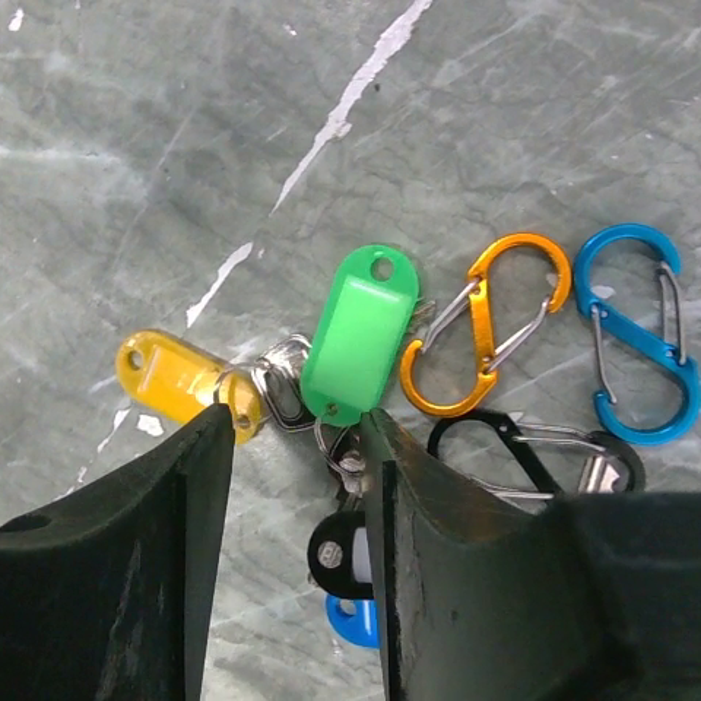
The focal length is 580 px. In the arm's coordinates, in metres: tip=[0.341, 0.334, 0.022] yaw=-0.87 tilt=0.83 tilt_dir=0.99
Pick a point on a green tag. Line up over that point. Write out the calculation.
Green tag: pixel (358, 336)
Where the gripper would land: (311, 407)
Error right in the picture ≈ 0.013 m
Error up in the picture ≈ 0.020 m
Picture right, in the arm's axes = (cos(yaw), sin(yaw)) = (cos(-0.87), sin(-0.87)) = (0.645, -0.764)
Picture up, in the arm's axes = (-sin(yaw), cos(yaw)) = (0.764, 0.645)
Move = error right * picture right + error up * picture up = 0.013 * (0.645, -0.764) + 0.020 * (0.764, 0.645) = (0.024, 0.003) m
Target = tip + move = (0.341, 0.334) + (0.024, 0.003) = (0.365, 0.337) m
Distance to move = sqrt(0.024^2 + 0.003^2) = 0.024 m
Lined up before moving (within 0.02 m)? 0.024 >= 0.02, so no
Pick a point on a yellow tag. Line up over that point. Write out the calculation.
Yellow tag: pixel (173, 377)
Where the gripper would land: (311, 407)
Error right in the picture ≈ -0.042 m
Error up in the picture ≈ 0.006 m
Picture right, in the arm's axes = (cos(yaw), sin(yaw)) = (cos(-0.87), sin(-0.87)) = (0.645, -0.764)
Picture up, in the arm's axes = (-sin(yaw), cos(yaw)) = (0.764, 0.645)
Move = error right * picture right + error up * picture up = -0.042 * (0.645, -0.764) + 0.006 * (0.764, 0.645) = (-0.023, 0.036) m
Target = tip + move = (0.341, 0.334) + (-0.023, 0.036) = (0.318, 0.370) m
Distance to move = sqrt((-0.023)^2 + 0.036^2) = 0.043 m
Lined up before moving (within 0.02 m)? 0.043 >= 0.02, so no
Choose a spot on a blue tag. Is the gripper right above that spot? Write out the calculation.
Blue tag: pixel (351, 621)
Where the gripper would land: (311, 407)
Error right in the picture ≈ 0.011 m
Error up in the picture ≈ -0.062 m
Picture right, in the arm's axes = (cos(yaw), sin(yaw)) = (cos(-0.87), sin(-0.87)) = (0.645, -0.764)
Picture up, in the arm's axes = (-sin(yaw), cos(yaw)) = (0.764, 0.645)
Move = error right * picture right + error up * picture up = 0.011 * (0.645, -0.764) + (-0.062) * (0.764, 0.645) = (-0.040, -0.048) m
Target = tip + move = (0.341, 0.334) + (-0.040, -0.048) = (0.301, 0.286) m
Distance to move = sqrt((-0.040)^2 + (-0.048)^2) = 0.062 m
Lined up (within 0.02 m)? 0.062 >= 0.02, so no
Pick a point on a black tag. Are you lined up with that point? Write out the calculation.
Black tag: pixel (336, 552)
Where the gripper would land: (311, 407)
Error right in the picture ≈ 0.010 m
Error up in the picture ≈ -0.036 m
Picture right, in the arm's axes = (cos(yaw), sin(yaw)) = (cos(-0.87), sin(-0.87)) = (0.645, -0.764)
Picture up, in the arm's axes = (-sin(yaw), cos(yaw)) = (0.764, 0.645)
Move = error right * picture right + error up * picture up = 0.010 * (0.645, -0.764) + (-0.036) * (0.764, 0.645) = (-0.021, -0.031) m
Target = tip + move = (0.341, 0.334) + (-0.021, -0.031) = (0.320, 0.303) m
Distance to move = sqrt((-0.021)^2 + (-0.031)^2) = 0.037 m
Lined up (within 0.02 m)? 0.037 >= 0.02, so no
